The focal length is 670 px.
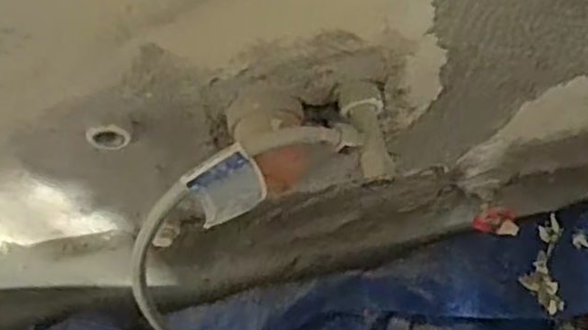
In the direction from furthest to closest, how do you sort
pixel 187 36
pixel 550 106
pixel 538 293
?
pixel 538 293
pixel 550 106
pixel 187 36

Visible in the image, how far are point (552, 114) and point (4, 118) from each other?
1.657ft

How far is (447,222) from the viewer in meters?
0.821

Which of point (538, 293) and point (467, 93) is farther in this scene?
point (538, 293)

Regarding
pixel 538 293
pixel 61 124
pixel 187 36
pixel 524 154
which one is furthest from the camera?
pixel 538 293

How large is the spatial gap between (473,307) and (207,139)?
0.445 m

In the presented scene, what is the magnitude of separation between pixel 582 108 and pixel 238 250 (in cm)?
42.0

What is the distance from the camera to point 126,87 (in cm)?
53.3

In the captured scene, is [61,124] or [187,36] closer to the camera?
[187,36]

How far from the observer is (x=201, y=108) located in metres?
0.569

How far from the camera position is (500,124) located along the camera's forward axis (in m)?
0.663

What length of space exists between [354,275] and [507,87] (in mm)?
346

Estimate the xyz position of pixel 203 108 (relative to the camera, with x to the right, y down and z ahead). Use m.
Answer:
(-0.076, -0.047, 0.572)

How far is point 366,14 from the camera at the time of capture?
1.632 feet

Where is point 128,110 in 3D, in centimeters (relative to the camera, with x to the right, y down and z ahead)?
(-13.8, -4.5, 56.3)

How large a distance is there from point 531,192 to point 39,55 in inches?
22.52

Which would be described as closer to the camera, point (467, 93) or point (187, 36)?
point (187, 36)

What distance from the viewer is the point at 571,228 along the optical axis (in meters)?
0.845

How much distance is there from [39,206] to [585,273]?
2.116ft

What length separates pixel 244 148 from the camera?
50.9 cm

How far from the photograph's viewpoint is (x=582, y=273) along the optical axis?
832mm

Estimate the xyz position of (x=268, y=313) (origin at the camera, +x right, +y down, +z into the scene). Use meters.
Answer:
(-0.032, 0.186, 0.841)

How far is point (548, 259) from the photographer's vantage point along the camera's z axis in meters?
0.855
